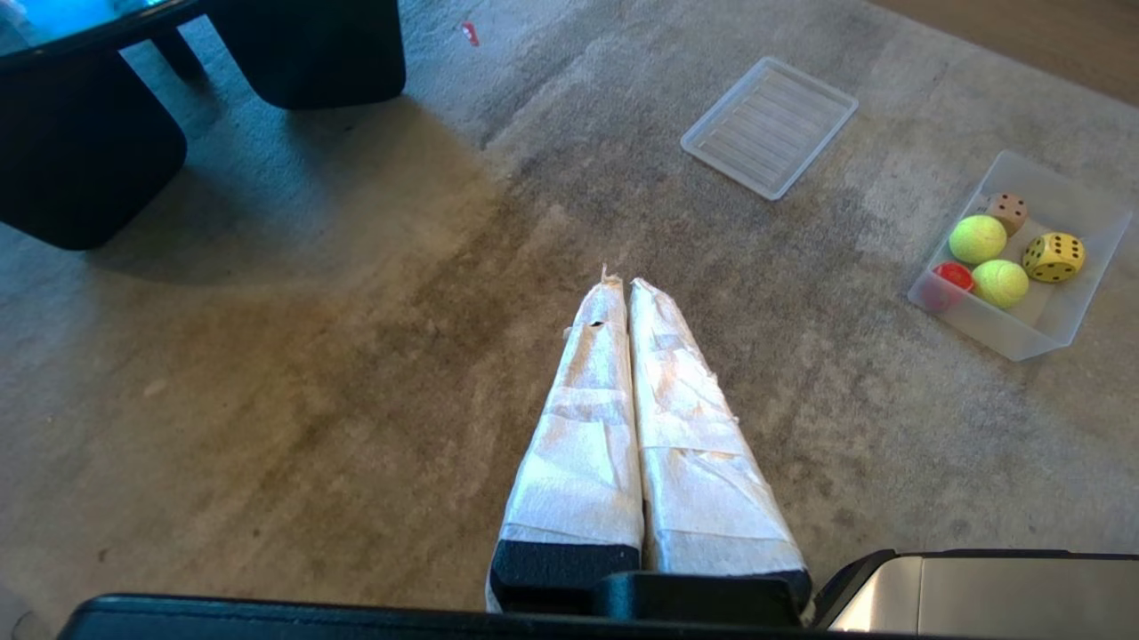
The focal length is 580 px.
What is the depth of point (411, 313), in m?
0.795
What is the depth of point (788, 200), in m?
0.873
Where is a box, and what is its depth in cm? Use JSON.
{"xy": [1026, 330], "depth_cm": 69.7}
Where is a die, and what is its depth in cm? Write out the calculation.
Position in the image: (1054, 254)
Endpoints: (1049, 282), (1057, 233)
Apparent size = sqrt((1057 - 1049)**2 + (282 - 233)**2) = 50 px
Real size ~ 6.7 cm
Distance from the camera = focal length * real size / apparent size = 580 * 6.7 / 50 = 77.7 cm
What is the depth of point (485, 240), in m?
0.847
